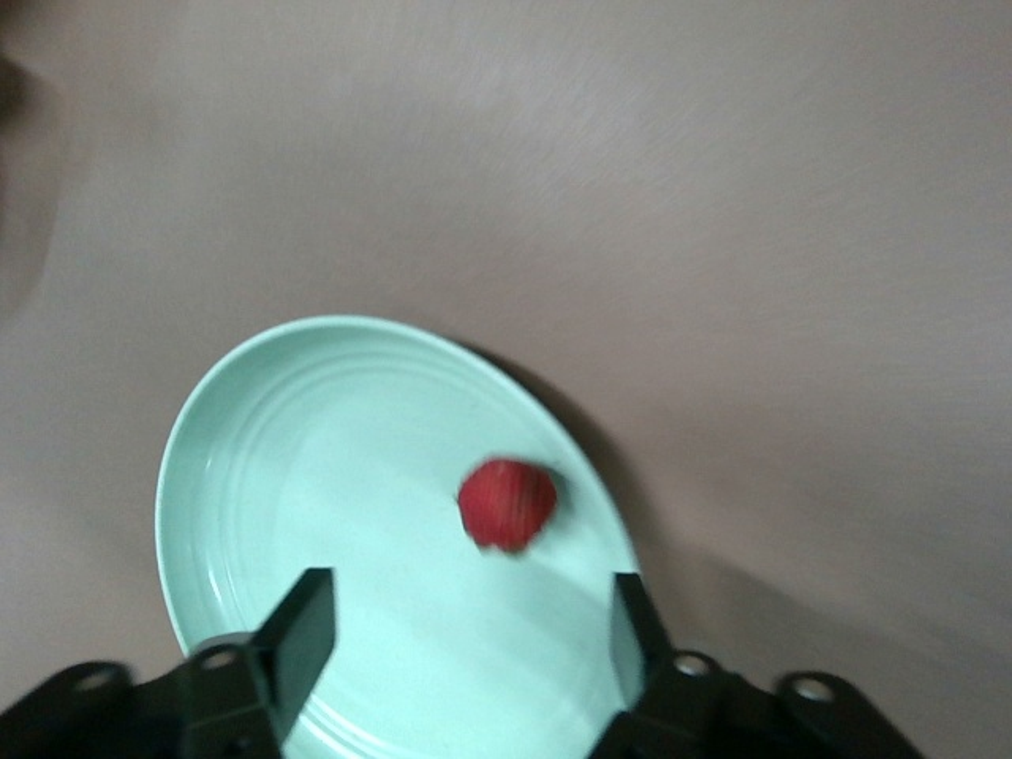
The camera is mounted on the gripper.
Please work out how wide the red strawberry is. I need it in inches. 1.2
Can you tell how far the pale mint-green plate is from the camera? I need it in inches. 9.3
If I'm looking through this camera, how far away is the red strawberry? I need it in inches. 7.5
